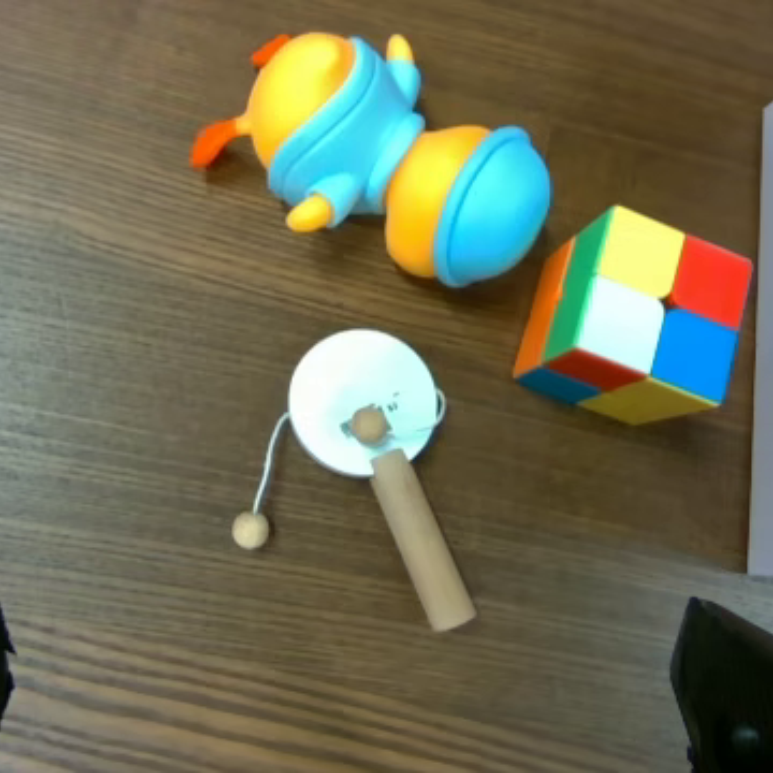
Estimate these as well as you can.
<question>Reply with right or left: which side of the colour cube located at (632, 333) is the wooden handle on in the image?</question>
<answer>left</answer>
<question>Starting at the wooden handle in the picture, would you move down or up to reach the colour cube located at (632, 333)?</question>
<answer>up</answer>
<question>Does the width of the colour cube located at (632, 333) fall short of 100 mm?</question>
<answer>yep</answer>
